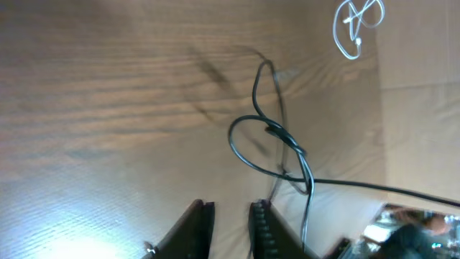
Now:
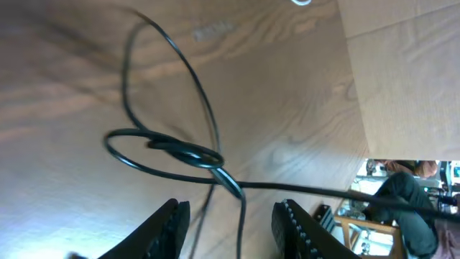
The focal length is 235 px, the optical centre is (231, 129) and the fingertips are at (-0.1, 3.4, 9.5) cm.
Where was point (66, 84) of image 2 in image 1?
[192, 104]
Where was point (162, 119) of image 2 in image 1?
[248, 136]
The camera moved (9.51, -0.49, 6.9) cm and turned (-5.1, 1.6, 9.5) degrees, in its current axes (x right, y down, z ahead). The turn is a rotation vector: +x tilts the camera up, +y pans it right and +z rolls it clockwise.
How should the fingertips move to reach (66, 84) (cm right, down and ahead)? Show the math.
In image 1: (192, 104)
Lens distortion: small
Corrected for the turn = (192, 104) rotated by (5.1, -1.6, -9.5) degrees = (179, 90)
Disparity in x = 179 - 66 = 113 px
Pixels from centre = 179 - 231 = -52 px
Depth = (focal length * move right - pixels from centre * move ahead) / disparity = (235 * 9.51 - (-52) * 6.9) / 113 = (2234.85 - (-358.8)) / 113 = 2593.65 / 113 = 23.0 cm
Right of the camera ~ -16.5 cm
Down from the camera ~ -4.5 cm
From the fingertips = (right, down, depth) - fingertips = (-16.5, -4.5, 23.0) - (-0.1, 3.4, 9.5) = (-16.4, -7.9, 13.5) cm
If I closed now, would that point be between the fingertips? no
